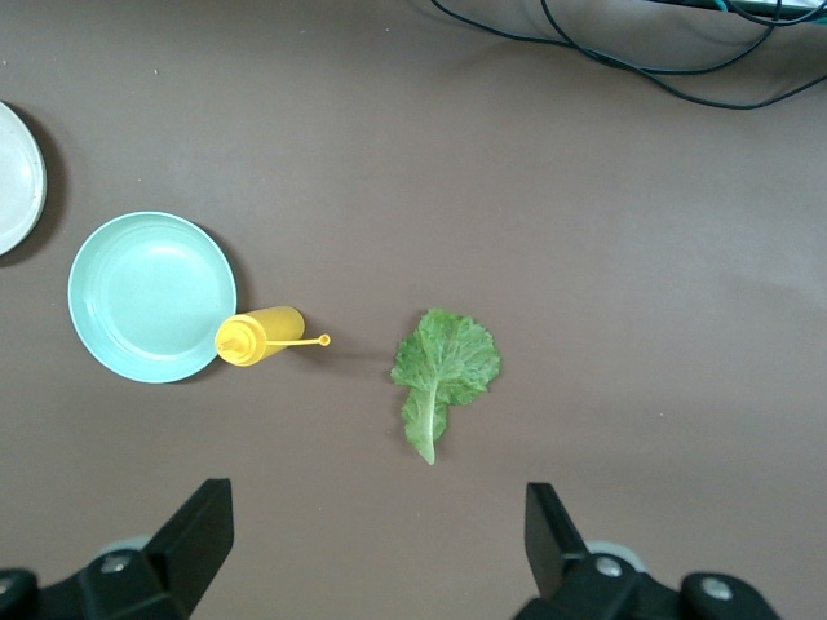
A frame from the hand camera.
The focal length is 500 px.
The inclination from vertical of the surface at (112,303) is 84 degrees.
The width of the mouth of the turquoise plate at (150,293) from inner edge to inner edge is 18 cm.
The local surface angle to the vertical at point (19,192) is 87 degrees.
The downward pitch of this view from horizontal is 85 degrees.
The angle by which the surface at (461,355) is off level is 12 degrees.
